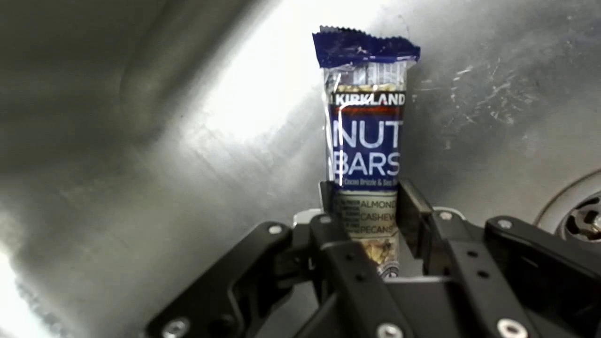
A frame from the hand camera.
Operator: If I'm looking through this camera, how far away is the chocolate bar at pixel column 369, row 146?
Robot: Approximately 6.0 in.
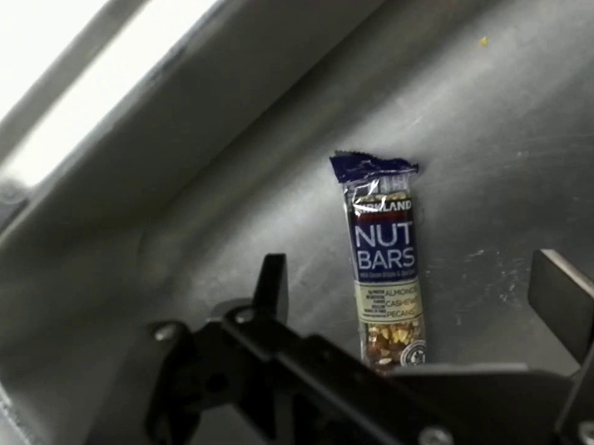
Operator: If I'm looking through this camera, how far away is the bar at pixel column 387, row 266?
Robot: Approximately 9.6 in.
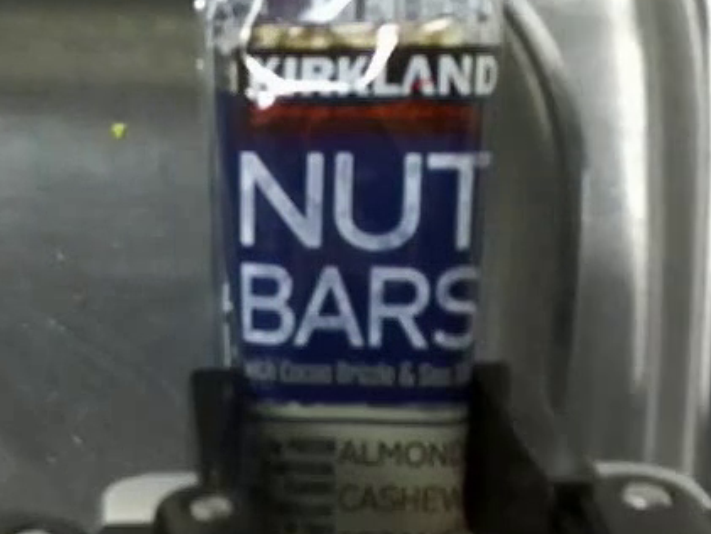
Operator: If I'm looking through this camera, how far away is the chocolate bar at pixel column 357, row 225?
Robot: Approximately 6.1 in.
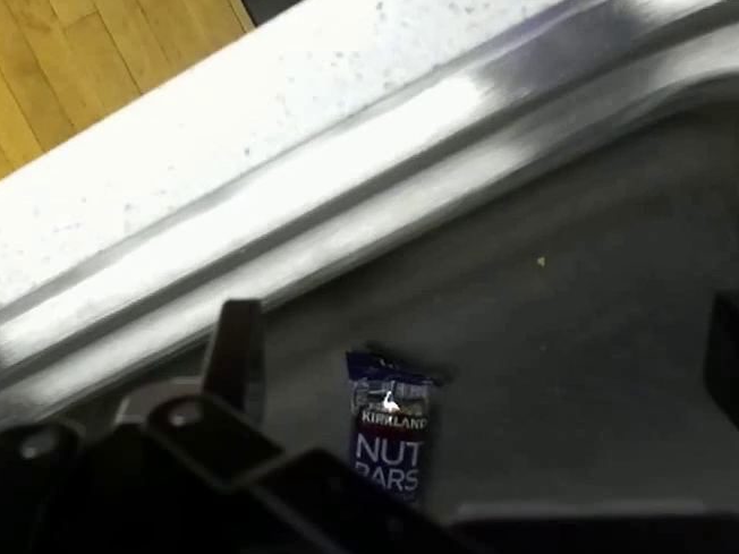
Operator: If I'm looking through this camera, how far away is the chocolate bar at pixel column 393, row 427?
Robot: Approximately 15.6 in.
